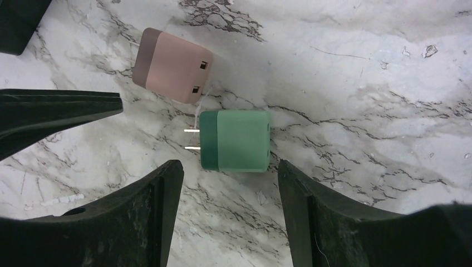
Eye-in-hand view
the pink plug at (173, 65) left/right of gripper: left
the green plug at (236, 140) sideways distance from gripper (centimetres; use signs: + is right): 0.5
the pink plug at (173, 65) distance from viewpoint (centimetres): 16.1
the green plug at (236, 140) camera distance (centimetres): 15.6
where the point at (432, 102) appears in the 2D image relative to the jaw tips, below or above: above
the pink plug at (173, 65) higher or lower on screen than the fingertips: higher
